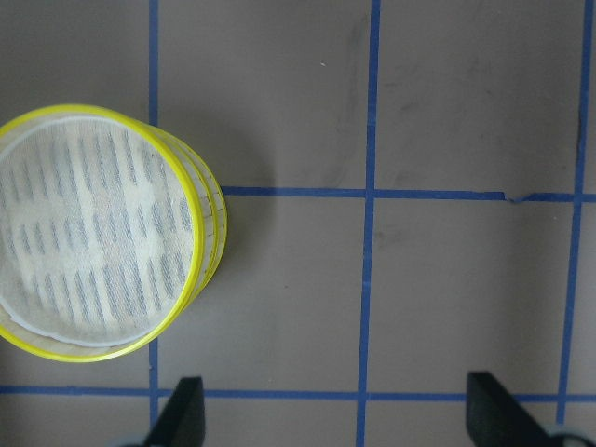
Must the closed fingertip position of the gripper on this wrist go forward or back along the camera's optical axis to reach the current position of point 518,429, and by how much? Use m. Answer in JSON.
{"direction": "back", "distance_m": 0.049}

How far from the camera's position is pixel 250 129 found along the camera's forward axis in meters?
0.473

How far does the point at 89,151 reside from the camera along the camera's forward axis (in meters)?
0.392

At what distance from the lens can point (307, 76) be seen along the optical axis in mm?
468

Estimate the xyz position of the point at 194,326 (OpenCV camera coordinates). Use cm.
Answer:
(-12.1, 11.7, 49.5)

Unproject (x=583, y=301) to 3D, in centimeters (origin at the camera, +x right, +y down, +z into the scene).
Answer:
(32.3, 8.9, 49.2)

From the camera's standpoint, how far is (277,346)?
497 millimetres

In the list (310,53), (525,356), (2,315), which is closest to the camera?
(2,315)

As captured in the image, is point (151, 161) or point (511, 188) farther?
point (511, 188)

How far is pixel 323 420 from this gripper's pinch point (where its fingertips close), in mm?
386

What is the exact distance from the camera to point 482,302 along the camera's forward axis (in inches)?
19.37

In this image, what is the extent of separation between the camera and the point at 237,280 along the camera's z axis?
49.0cm

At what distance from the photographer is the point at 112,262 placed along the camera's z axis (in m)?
0.401

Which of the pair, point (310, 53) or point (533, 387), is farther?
point (533, 387)

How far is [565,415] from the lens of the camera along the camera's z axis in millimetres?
506

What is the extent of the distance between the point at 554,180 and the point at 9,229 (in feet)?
1.823

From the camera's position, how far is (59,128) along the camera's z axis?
0.388 metres

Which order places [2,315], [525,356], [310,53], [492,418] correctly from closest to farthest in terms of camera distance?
[492,418] → [2,315] → [310,53] → [525,356]

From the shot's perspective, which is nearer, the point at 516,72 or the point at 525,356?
the point at 516,72

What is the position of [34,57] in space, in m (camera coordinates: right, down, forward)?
(-0.287, -0.180, 0.466)

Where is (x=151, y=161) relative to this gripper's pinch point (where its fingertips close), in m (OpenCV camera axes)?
(-0.146, -0.114, 0.233)

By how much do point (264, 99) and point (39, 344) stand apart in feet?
1.051

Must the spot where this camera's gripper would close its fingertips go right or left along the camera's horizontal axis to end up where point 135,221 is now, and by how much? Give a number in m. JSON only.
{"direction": "left", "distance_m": 0.163}

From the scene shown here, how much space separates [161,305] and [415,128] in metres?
0.320

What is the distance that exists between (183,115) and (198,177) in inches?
4.27

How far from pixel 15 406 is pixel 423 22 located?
0.635m

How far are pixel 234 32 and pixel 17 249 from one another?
30.4 cm
